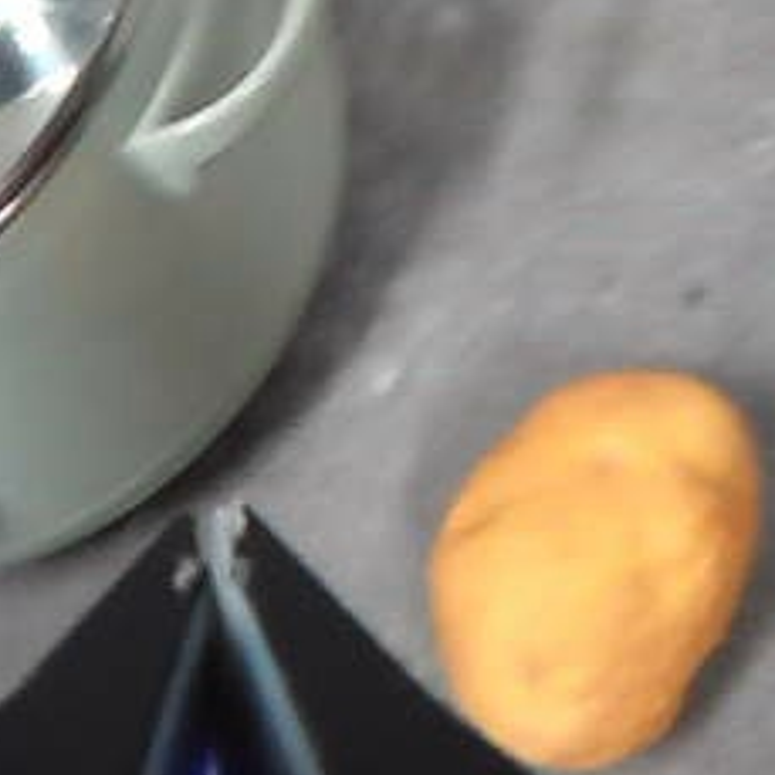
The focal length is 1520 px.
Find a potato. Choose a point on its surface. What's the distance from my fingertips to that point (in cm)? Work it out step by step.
Where the fingertips would meet: pixel (215, 550), depth ≈ 13.4 cm
Potato: pixel (597, 560), depth ≈ 32.5 cm
Ahead = object depth - fingertip depth = 32.5 - 13.4 = 19.1 cm
Right of the fingertips ≈ 8.1 cm
Down from the fingertips ≈ 3.9 cm
Total distance = √(ahead² + right² + down²) = √(19.1² + 8.1² + 3.9²) = 21.1 cm
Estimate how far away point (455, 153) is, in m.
0.462
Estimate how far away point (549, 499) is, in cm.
33.7
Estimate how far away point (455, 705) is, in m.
0.381
